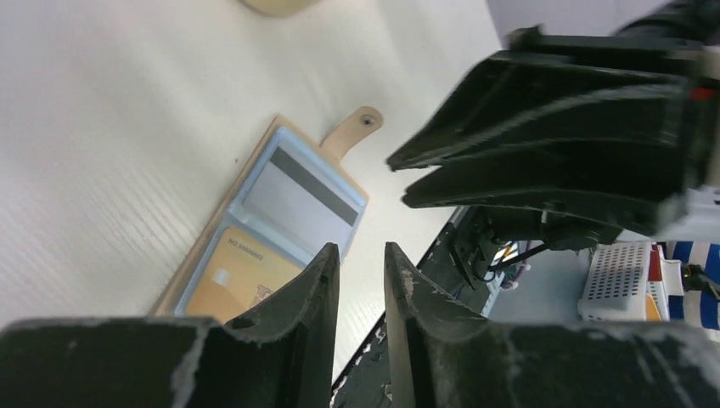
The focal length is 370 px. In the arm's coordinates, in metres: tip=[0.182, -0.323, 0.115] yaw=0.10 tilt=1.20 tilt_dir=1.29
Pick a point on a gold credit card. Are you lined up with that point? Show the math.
Gold credit card: at (246, 272)
Spot straight below the gripper: (245, 257)
Error right in the picture ≈ 0.001 m
Error up in the picture ≈ -0.009 m
Picture right, in the arm's axes = (cos(yaw), sin(yaw)) = (cos(0.10), sin(0.10)) = (0.995, 0.100)
Picture up, in the arm's axes = (-sin(yaw), cos(yaw)) = (-0.100, 0.995)
Move = error right × picture right + error up × picture up = 0.001 × (0.995, 0.100) + (-0.009) × (-0.100, 0.995) = (0.002, -0.009) m
Target = tip + move = (0.182, -0.323) + (0.002, -0.009) = (0.184, -0.332) m
Length of the move = √(0.002² + (-0.009)²) = 0.009 m
Lined up (within 0.02 m)? 0.009 < 0.02, so yes
